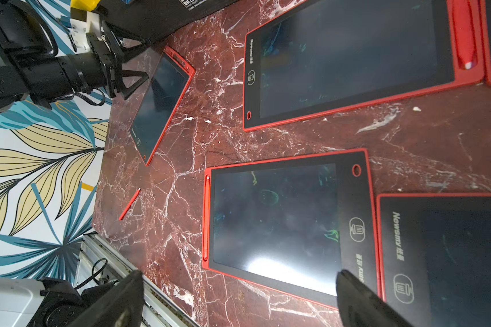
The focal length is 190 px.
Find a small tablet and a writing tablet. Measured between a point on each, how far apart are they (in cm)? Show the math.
Small tablet: at (287, 211), depth ~ 22.5 cm
Writing tablet: at (341, 55), depth ~ 20.9 cm
Difference across the image ~ 16.9 cm
Depth difference = 22.5 - 20.9 = 1.6 cm
Total distance = sqrt(difference across the image**2 + depth difference**2) = sqrt(16.9**2 + 1.6**2) = 17.0 cm
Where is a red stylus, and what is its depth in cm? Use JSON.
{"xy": [136, 194], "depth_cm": 45.0}
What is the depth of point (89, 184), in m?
0.639
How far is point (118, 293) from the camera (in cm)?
7.8
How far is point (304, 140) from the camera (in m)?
0.226
